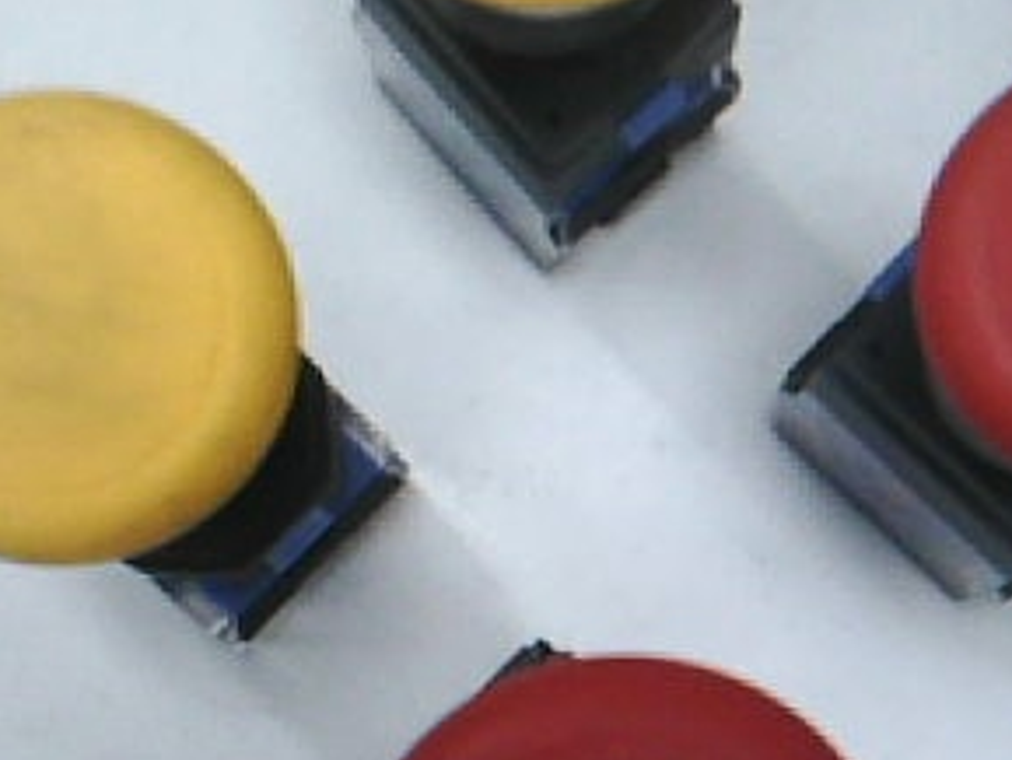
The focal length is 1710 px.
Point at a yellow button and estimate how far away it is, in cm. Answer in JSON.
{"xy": [61, 295], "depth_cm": 13.9}
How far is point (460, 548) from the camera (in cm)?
21.4
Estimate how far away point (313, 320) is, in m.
0.22
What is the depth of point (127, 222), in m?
0.14
